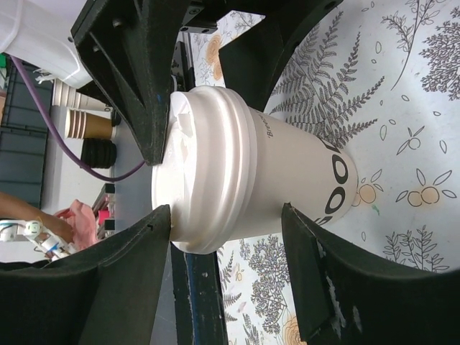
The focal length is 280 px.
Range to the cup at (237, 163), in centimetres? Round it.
Approx. 13 cm.
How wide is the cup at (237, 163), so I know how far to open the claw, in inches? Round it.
Approx. 4 in.
